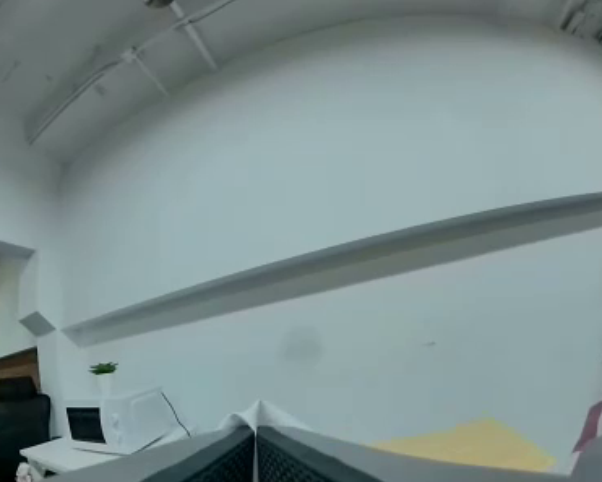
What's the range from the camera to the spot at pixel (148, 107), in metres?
~1.697 m
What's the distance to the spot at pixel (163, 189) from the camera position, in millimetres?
~1349 mm
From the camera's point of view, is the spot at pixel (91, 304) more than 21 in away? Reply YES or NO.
YES
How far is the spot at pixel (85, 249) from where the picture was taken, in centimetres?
~135.0 cm
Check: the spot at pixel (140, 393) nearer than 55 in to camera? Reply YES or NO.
YES
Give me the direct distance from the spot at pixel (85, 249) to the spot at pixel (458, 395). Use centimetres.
~238.9 cm
